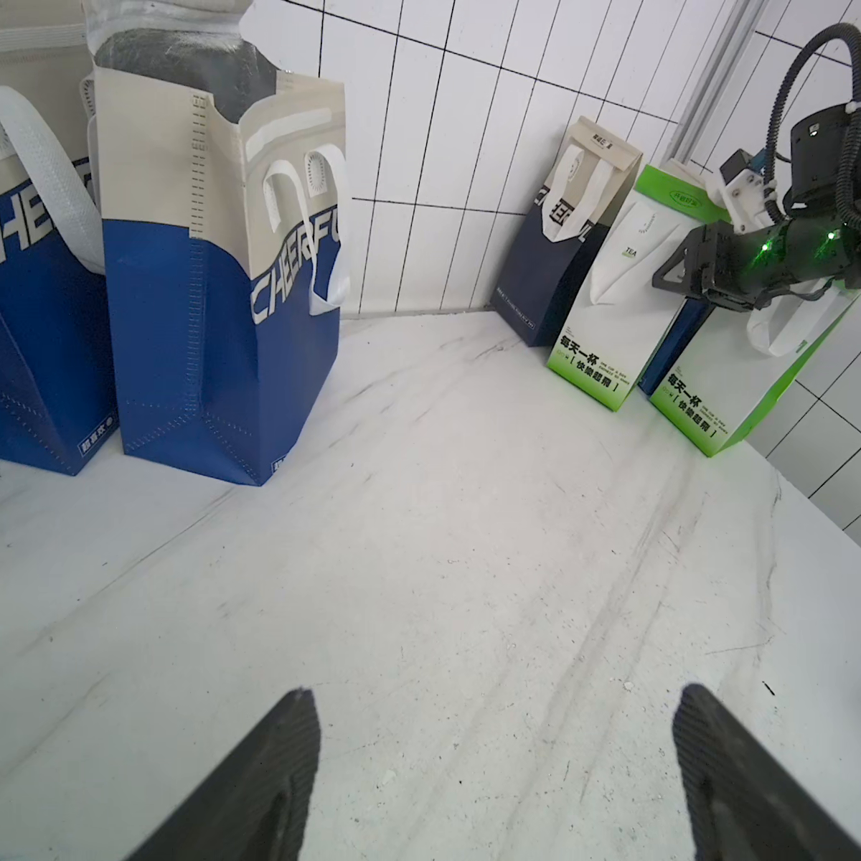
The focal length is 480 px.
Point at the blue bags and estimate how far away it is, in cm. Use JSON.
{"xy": [210, 335], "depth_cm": 34.1}
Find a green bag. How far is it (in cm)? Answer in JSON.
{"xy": [727, 349], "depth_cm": 62.7}
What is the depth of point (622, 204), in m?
0.585
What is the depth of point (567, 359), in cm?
67.9
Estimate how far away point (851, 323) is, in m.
0.657
